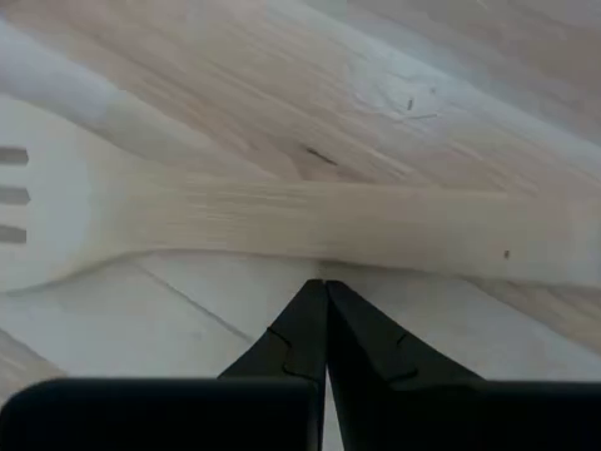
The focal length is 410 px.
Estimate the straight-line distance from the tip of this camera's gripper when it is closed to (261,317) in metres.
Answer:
0.020

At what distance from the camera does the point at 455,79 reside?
104 mm

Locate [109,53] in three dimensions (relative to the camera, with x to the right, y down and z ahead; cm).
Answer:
(-5.7, -5.1, 11.9)

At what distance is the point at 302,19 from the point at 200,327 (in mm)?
91

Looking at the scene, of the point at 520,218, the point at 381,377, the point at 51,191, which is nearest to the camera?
the point at 381,377

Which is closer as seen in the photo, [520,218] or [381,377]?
[381,377]

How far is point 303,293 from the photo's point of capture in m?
0.092

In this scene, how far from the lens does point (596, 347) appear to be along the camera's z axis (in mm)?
102

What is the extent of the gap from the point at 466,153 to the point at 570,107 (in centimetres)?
2.6

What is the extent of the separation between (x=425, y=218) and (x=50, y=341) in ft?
0.393

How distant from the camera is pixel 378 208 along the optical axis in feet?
0.355

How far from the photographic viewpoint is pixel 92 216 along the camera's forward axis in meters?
0.122

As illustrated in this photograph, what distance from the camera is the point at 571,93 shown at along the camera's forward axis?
100 mm

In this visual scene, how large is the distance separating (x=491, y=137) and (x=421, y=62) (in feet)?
0.085

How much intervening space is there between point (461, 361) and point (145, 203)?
9.8 cm

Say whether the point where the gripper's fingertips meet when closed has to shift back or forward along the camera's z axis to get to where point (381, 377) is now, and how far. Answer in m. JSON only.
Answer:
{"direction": "back", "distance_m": 0.050}

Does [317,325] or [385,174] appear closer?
[317,325]

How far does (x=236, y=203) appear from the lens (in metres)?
0.115

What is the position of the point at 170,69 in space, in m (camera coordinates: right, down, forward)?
(-0.037, -0.045, 0.116)

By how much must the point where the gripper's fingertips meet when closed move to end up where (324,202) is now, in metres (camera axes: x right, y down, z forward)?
(0.000, -0.025, 0.001)

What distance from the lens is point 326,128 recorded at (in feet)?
0.360

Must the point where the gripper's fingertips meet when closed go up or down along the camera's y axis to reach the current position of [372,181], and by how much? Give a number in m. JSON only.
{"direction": "up", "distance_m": 0.031}

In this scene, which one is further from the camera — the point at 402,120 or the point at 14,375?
the point at 14,375

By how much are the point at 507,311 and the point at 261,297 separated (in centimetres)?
6.5

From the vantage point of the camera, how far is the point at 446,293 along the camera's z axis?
0.107m

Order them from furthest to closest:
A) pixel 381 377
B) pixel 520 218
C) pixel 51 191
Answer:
pixel 51 191 > pixel 520 218 > pixel 381 377

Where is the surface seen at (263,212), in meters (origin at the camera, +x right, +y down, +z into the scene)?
(-0.010, -0.004, 0.113)
